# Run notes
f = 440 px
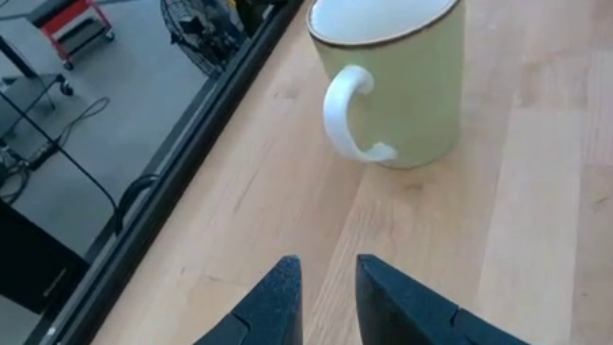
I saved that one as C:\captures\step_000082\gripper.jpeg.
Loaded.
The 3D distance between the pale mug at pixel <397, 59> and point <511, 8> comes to 0.229 meters.
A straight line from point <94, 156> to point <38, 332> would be 0.875 meters long.
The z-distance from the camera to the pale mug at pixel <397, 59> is 0.251 meters.
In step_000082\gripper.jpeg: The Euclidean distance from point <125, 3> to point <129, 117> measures 1.521 meters.
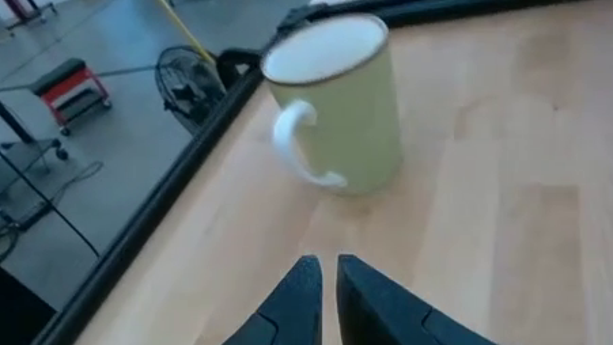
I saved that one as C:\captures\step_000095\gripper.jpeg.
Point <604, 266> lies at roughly 0.262 meters from the camera.
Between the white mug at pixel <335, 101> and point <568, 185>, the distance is 0.173 meters.
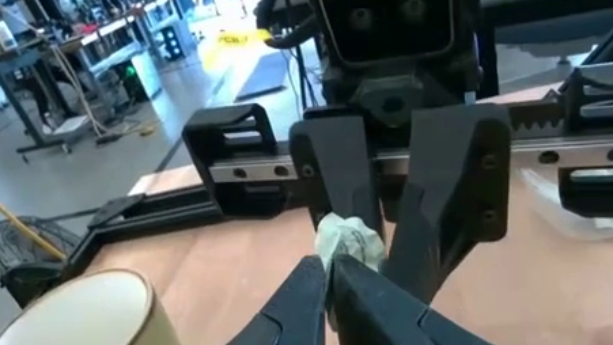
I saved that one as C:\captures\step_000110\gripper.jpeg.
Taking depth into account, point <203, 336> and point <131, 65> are 4.694 meters apart.
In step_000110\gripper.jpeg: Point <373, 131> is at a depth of 0.180 meters.
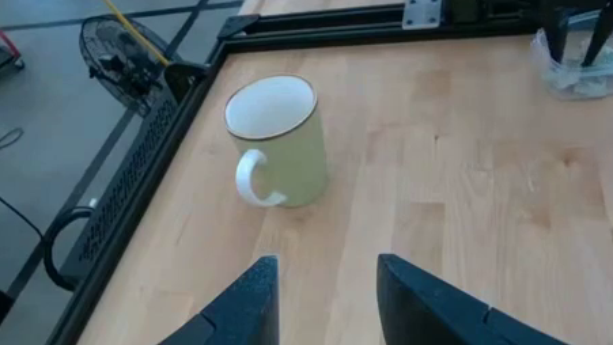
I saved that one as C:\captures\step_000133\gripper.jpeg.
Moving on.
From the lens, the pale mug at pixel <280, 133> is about 0.399 meters away.
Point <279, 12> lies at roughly 0.769 meters from the camera.
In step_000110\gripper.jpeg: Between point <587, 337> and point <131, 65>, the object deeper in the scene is point <131, 65>.
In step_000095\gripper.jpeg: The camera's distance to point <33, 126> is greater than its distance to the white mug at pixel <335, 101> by 2.781 meters.
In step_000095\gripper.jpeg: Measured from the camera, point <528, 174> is 0.332 meters away.
